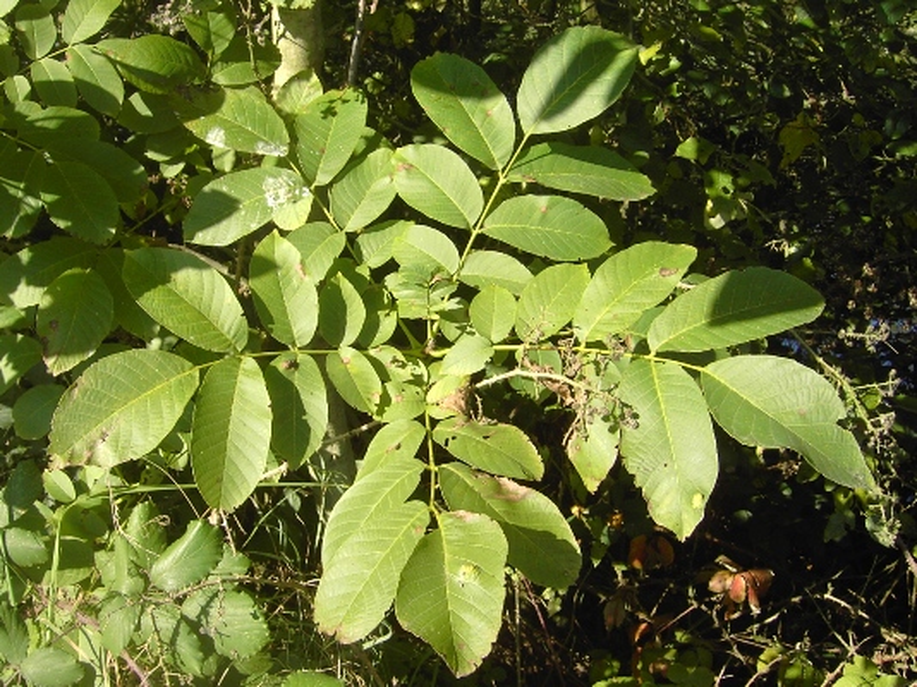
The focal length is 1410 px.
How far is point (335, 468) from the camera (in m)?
1.235
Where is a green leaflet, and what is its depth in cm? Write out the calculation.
Pixel: (668, 443)
Opposite edges: (653, 361), (686, 536)
Size in pixels = sqrt((686 - 653)^2 + (536 - 361)^2) = 178 px
Actual size ≈ 12.0 cm
Distance from the camera = focal length * actual size / size in pixels = 1410 * 12.0 / 178 = 95.1 cm
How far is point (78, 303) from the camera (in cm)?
107.0
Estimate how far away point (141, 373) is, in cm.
97.4
